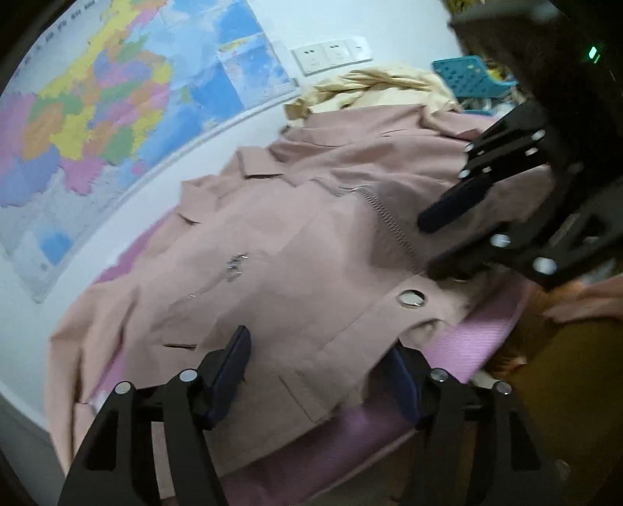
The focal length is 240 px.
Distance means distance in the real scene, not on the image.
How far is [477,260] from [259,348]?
11.5cm

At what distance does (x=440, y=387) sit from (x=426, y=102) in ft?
1.680

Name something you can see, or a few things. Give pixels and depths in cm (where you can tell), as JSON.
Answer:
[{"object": "blue basket", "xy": [471, 78]}, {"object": "beige garment", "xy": [373, 87], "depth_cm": 38.4}, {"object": "coloured map", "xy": [128, 97]}, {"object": "purple mat", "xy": [459, 350]}]

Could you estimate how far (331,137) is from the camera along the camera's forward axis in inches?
14.08

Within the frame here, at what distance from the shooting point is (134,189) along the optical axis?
1.279ft

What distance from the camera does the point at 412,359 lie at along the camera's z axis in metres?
0.080

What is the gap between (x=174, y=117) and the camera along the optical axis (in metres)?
0.365

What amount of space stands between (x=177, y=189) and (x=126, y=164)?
0.140 metres

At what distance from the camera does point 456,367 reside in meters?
0.088

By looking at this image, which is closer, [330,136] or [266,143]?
[330,136]

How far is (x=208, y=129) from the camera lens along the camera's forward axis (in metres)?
0.415

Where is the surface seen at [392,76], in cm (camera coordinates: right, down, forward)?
(17.0, -41.6, 37.2)

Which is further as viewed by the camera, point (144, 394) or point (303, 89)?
point (303, 89)

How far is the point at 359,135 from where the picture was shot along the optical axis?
36.5 centimetres

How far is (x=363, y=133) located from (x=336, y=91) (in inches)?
5.33

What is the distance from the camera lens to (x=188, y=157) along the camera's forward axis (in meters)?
0.423

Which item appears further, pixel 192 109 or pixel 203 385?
pixel 192 109

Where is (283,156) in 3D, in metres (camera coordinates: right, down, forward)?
(-0.055, -0.205, 0.399)
